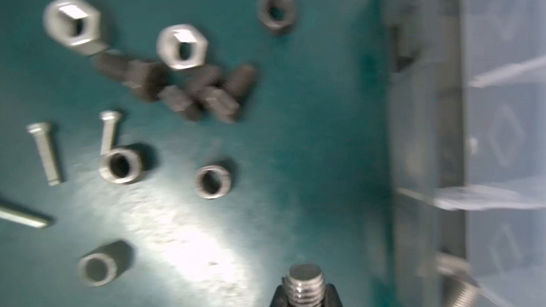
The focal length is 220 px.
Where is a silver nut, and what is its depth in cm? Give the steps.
Pixel: (72, 20)
Opposite edges: (66, 46), (90, 5)
Apparent span = √((90 - 66)² + (46 - 5)²) = 48 px
True span ≈ 2.7 cm
Depth = focal length · true span / apparent span = 220 · 2.7 / 48 = 12.4 cm
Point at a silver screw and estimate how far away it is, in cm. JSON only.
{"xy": [41, 138], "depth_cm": 13.5}
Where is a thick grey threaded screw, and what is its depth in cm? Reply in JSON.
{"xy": [304, 281], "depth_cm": 7.2}
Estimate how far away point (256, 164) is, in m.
0.156
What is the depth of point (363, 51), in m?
0.159
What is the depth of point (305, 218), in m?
0.164
